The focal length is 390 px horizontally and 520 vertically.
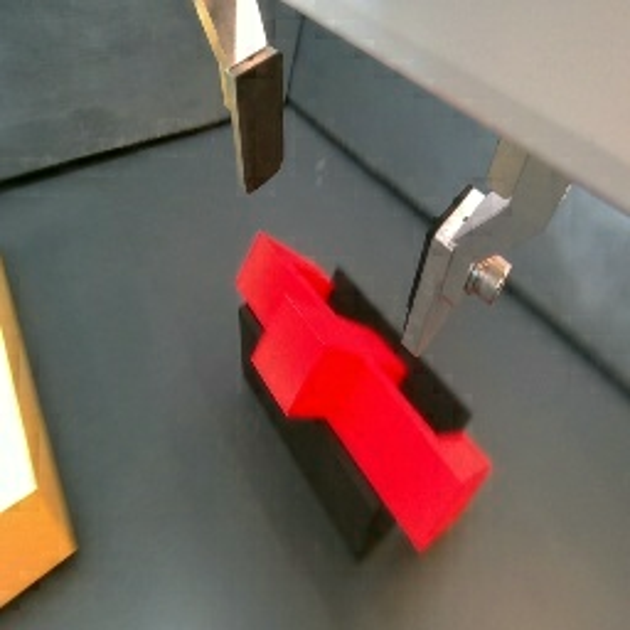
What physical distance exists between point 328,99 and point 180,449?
1.261ft

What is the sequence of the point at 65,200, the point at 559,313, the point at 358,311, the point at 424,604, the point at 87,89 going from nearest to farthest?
the point at 424,604, the point at 358,311, the point at 559,313, the point at 65,200, the point at 87,89

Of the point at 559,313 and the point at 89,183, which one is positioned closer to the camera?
the point at 559,313

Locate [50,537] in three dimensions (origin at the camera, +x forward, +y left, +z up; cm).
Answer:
(17.8, 12.0, -7.7)

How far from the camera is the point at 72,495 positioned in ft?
0.702

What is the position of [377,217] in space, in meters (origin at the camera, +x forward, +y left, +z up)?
(0.395, -0.072, 0.077)

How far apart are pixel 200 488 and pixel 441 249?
17.5cm

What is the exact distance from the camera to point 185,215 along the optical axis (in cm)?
37.1

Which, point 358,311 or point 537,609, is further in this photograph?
point 358,311

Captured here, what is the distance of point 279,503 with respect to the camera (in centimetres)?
22.2

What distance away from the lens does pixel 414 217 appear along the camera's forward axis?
15.76 inches

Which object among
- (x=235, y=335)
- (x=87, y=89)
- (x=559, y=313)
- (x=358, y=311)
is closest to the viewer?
(x=358, y=311)

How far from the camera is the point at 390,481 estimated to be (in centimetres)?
17.4

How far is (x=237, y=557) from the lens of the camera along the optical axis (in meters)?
0.203

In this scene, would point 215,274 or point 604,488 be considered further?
point 215,274

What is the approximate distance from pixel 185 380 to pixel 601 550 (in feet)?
0.875

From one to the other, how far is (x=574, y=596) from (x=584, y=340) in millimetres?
161

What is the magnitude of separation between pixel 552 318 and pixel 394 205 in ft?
0.557

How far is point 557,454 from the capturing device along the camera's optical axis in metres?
0.255

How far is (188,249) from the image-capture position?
343 millimetres

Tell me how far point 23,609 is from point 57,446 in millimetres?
67

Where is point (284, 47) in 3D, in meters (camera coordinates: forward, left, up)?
(0.520, 0.032, 0.275)

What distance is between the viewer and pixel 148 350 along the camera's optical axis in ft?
0.904
